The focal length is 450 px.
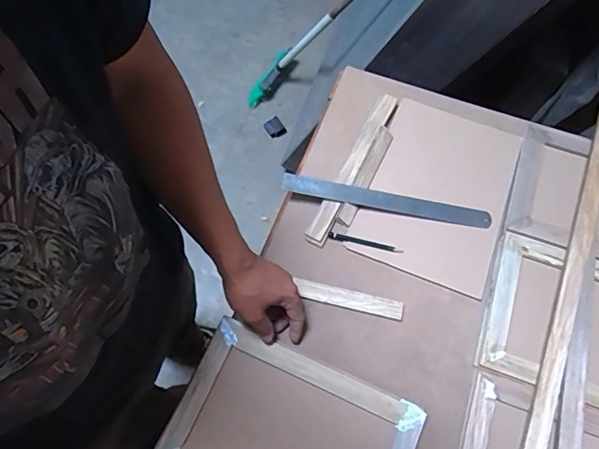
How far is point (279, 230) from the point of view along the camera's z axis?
71.4 cm

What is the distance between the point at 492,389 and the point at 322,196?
354mm

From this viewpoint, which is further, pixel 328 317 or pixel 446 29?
pixel 446 29

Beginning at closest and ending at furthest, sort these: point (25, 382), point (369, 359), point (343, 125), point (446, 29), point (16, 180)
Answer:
point (16, 180)
point (25, 382)
point (369, 359)
point (343, 125)
point (446, 29)

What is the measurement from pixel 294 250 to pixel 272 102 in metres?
1.159

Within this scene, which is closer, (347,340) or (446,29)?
(347,340)

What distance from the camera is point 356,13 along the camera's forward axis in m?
1.554

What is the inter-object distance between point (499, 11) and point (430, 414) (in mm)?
673

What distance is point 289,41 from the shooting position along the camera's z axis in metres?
1.813

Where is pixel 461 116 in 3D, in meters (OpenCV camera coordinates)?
(0.279, -0.186, 0.781)

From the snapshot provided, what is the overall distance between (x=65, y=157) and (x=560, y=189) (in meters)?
1.076

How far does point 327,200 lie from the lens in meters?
0.700

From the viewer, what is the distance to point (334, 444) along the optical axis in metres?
0.589

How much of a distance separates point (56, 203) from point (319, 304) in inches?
17.13

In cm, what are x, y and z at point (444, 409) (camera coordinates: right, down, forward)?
(19.3, 24.6, 60.5)

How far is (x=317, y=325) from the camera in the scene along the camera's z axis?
2.130 ft

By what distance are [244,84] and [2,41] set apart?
5.289 feet

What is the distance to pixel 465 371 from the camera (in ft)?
2.063

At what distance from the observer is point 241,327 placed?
2.075 ft

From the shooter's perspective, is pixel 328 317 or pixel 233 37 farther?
pixel 233 37

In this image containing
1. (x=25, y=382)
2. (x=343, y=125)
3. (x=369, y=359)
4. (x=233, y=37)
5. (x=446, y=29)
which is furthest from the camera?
(x=233, y=37)

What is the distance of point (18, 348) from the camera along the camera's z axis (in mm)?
298

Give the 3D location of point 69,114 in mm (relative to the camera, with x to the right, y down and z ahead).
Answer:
(-136, -65, 269)
